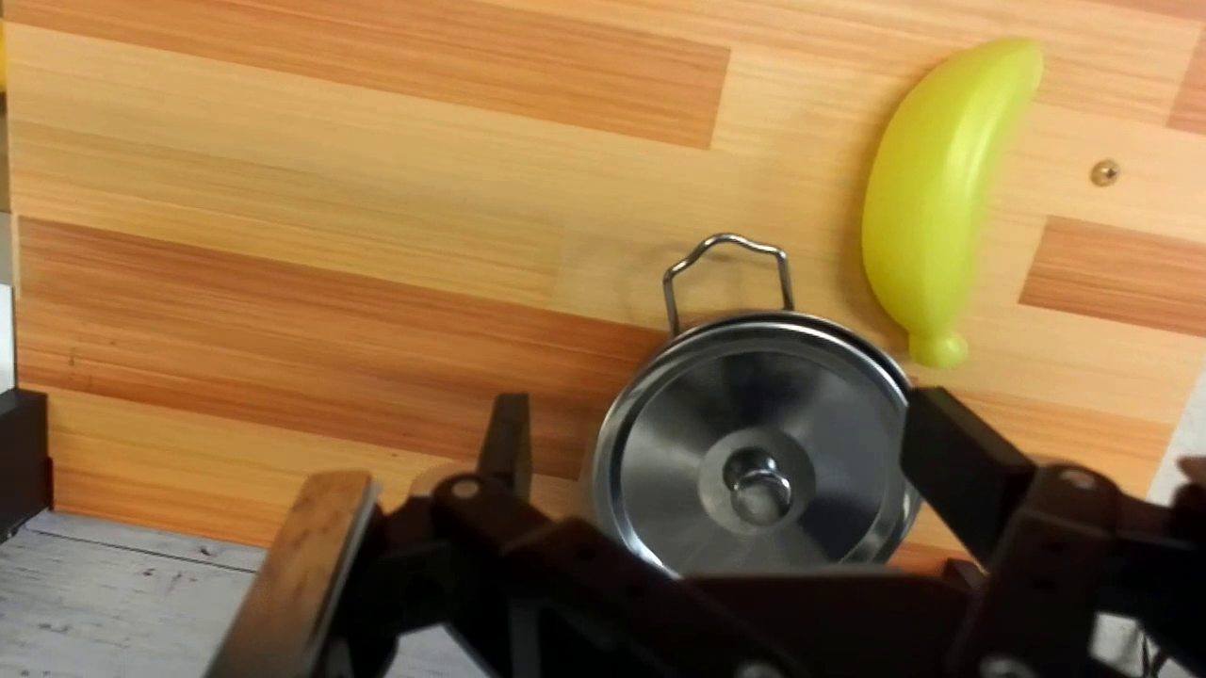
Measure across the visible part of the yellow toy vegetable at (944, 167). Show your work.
Physical size ≈ 8.3 cm
Opposite edges: (902, 325), (977, 46)
Size in the image = √((977 − 902)² + (325 − 46)²) = 289 px
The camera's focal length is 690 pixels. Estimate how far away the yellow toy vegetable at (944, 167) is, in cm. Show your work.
Depth = focal length × physical size / size in the image = 690 × 8.3 / 289 = 19.8 cm
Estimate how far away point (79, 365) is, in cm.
25.2
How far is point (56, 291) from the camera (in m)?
0.245
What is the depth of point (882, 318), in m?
0.237
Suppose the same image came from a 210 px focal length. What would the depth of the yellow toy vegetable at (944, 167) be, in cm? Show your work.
Depth = focal length × physical size / size in the image = 210 × 8.3 / 289 = 6.0 cm
